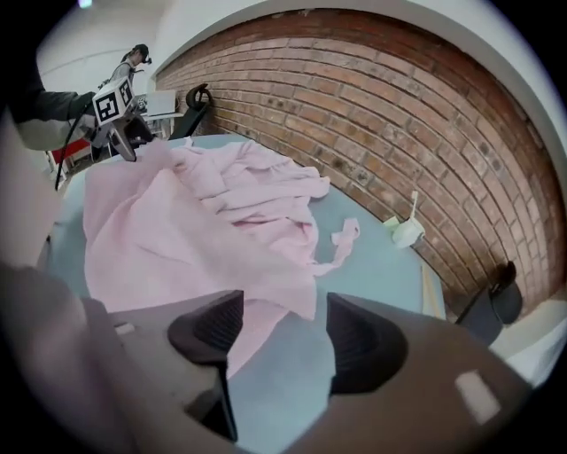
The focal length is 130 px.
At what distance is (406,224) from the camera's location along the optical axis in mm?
325

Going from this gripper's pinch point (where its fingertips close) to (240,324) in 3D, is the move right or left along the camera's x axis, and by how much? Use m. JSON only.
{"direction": "left", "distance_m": 0.027}

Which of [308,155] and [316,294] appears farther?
[308,155]

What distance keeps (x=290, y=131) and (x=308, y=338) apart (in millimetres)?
645

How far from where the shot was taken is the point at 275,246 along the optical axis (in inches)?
7.58

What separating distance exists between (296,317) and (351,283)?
12.3cm

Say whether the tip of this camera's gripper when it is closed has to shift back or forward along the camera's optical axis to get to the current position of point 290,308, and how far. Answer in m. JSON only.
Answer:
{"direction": "forward", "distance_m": 0.044}

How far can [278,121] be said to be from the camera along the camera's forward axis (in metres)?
0.499

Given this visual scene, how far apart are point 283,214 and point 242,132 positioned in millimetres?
671

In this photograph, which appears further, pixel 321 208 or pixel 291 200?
pixel 321 208

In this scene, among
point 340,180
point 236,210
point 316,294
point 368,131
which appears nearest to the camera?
point 316,294

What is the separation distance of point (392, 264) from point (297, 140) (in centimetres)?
55.2

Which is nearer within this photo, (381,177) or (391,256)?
(391,256)

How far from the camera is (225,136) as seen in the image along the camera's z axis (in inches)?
22.65

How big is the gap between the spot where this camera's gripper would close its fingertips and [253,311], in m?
0.063

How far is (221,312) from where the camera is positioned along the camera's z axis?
6.5 centimetres

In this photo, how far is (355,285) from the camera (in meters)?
0.217

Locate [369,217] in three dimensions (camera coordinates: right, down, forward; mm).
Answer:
(301, -28, 424)

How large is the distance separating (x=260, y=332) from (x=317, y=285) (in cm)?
11.1

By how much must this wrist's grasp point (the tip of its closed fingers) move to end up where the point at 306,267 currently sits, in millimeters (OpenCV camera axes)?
(42, 10, 91)

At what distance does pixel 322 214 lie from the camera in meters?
0.338

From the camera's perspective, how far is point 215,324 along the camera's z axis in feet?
0.191

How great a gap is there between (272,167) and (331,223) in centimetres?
24.2

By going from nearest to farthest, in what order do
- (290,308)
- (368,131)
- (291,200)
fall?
(290,308) < (291,200) < (368,131)

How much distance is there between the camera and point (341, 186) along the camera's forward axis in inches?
18.88

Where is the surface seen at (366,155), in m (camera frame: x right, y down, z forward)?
(0.277, -0.235, 0.380)

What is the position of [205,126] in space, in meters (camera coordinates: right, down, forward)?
(-0.607, -0.765, 0.805)
